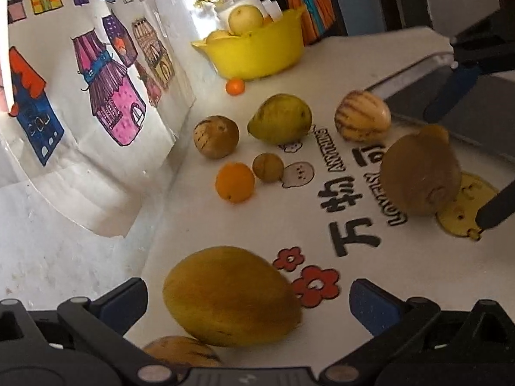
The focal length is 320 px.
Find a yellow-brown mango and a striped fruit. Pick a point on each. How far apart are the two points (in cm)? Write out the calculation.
Yellow-brown mango: pixel (232, 297), depth ~ 14.6 cm
Striped fruit: pixel (180, 351), depth ~ 13.6 cm
Difference in the image plane ~ 3.5 cm
Depth difference = 14.6 - 13.6 = 1.0 cm
Total distance = sqrt(difference in the image plane**2 + depth difference**2) = sqrt(3.5**2 + 1.0**2) = 3.6 cm
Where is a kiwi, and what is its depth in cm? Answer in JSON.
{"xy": [419, 174], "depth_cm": 17.7}
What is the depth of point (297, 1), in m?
0.95
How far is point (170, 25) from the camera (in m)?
0.47
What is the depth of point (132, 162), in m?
0.27
